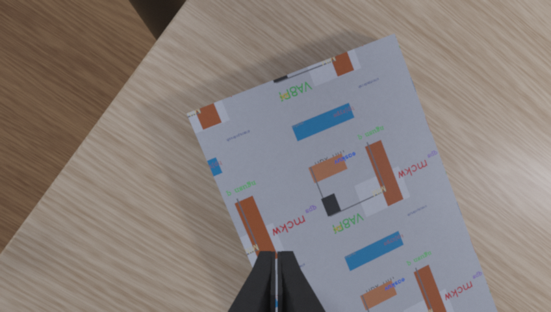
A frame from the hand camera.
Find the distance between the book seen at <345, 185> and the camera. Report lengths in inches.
Approximately 7.0 in
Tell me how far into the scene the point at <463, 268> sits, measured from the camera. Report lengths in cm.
Approximately 19.0 cm
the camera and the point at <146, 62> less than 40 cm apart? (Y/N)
Y
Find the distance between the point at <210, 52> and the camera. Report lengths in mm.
Approximately 180 mm
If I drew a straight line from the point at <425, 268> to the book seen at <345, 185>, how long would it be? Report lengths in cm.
Approximately 7.7 cm
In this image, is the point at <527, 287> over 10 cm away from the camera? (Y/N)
Y
